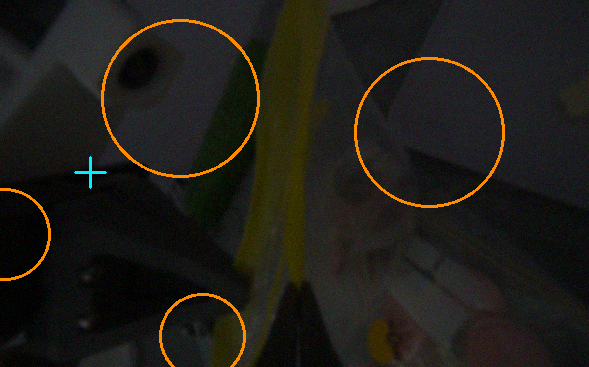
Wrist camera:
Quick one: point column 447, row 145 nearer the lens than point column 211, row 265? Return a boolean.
false
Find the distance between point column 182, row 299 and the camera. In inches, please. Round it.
I'd estimate 4 inches.
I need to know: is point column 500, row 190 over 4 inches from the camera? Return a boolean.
true
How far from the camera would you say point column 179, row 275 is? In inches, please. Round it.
Its depth is about 4 inches.
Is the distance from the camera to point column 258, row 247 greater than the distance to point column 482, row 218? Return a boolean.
false
